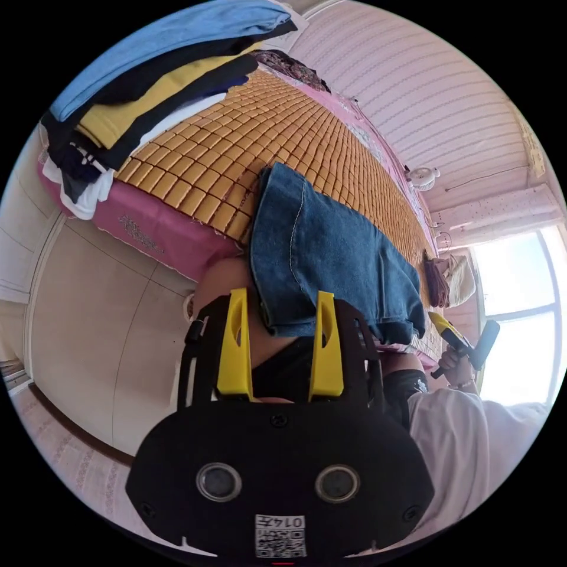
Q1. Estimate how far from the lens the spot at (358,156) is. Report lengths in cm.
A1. 49.1 centimeters

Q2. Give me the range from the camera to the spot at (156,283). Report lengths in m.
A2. 0.548 meters

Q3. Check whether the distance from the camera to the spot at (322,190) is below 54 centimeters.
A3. yep

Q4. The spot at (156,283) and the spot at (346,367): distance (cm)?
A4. 72.9 centimeters

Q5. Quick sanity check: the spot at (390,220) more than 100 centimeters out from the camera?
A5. nope

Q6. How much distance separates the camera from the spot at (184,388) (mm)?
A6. 57 millimeters

